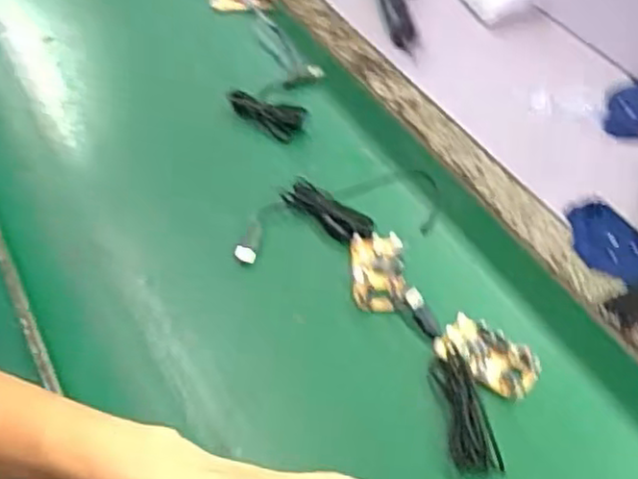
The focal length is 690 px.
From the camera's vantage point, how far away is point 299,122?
0.768 metres

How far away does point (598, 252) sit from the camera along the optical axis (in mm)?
612

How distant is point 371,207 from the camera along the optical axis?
0.661 m

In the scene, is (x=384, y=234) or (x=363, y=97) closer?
(x=384, y=234)

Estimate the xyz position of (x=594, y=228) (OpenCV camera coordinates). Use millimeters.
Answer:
(266, -12, 630)

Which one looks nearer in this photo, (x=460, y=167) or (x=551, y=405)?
(x=551, y=405)

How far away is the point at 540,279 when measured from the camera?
599 mm

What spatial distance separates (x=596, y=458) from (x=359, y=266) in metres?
0.262

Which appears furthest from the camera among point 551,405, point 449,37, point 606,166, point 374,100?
point 449,37

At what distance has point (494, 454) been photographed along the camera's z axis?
1.538 ft

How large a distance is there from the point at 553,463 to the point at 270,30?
663 mm

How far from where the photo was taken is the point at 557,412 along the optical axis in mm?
504

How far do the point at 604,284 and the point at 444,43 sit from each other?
431 mm

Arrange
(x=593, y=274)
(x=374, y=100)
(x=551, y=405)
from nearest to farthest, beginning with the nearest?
(x=551, y=405) < (x=593, y=274) < (x=374, y=100)

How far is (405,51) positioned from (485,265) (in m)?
0.359

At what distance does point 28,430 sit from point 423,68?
61.6 centimetres

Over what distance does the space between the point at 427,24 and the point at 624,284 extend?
0.488 m

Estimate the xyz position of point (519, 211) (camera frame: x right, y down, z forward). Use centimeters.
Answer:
(20.0, -2.9, 66.1)

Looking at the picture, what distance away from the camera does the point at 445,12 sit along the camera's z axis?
937 millimetres

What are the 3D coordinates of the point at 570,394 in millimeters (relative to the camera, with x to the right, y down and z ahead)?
(200, 123, 513)

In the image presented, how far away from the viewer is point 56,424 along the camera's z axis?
44.0 centimetres

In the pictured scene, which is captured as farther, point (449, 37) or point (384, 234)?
point (449, 37)

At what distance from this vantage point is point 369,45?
887 mm
